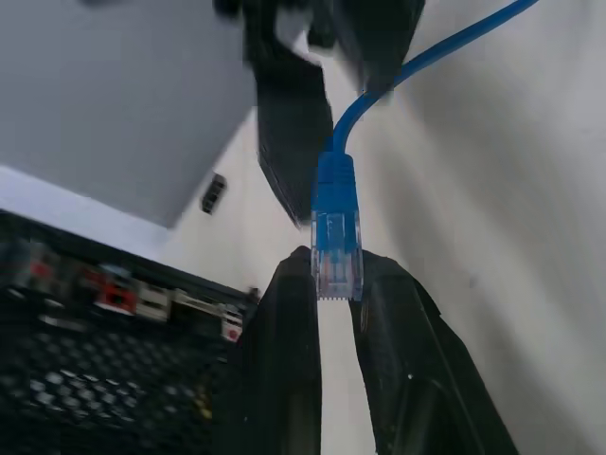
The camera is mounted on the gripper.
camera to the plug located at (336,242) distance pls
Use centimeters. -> about 8.1 centimeters
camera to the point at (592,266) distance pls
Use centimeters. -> about 12.8 centimeters
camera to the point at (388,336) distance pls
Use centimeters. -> about 6.6 centimeters
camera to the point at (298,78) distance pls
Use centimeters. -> about 12.9 centimeters
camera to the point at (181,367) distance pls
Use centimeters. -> about 21.7 centimeters
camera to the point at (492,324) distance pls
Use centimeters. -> about 14.9 centimeters
